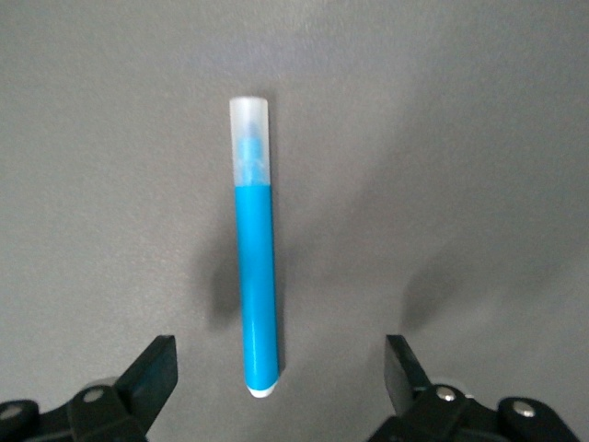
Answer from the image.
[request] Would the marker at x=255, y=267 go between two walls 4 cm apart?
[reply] yes
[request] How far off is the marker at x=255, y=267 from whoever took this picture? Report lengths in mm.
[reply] 150 mm
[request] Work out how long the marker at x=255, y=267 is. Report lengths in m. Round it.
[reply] 0.13 m
